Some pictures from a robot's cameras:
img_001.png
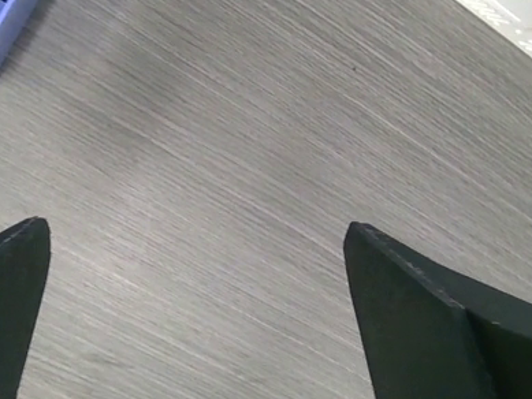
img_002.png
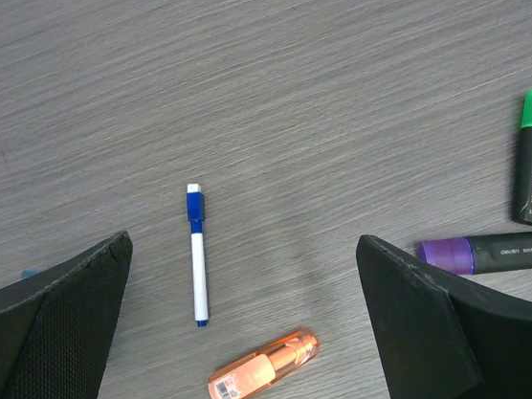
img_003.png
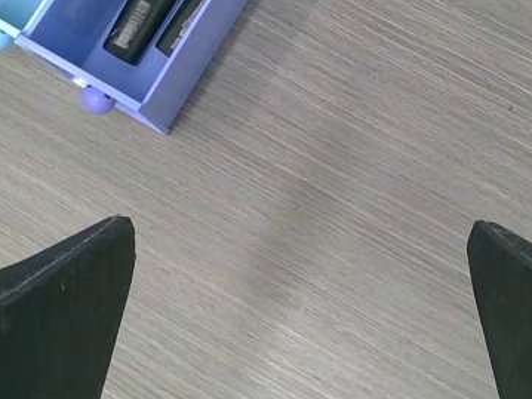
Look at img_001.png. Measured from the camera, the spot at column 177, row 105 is 32 cm away.
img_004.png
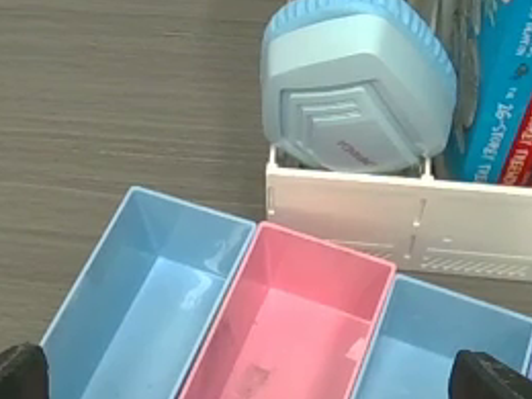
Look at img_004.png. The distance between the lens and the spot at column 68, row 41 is 59 cm.
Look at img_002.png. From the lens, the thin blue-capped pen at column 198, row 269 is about 29 cm away.
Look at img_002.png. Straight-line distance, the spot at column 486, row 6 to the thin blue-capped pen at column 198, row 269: 33 cm.
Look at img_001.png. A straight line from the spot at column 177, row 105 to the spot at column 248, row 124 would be 5 cm long.
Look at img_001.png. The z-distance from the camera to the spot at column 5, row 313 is 11 cm.
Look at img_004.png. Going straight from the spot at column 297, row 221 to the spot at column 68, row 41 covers 25 cm.
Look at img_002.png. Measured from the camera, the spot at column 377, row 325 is 13 cm away.
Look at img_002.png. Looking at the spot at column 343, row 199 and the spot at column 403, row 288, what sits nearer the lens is the spot at column 403, row 288.
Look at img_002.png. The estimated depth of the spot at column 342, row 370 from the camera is 27 cm.
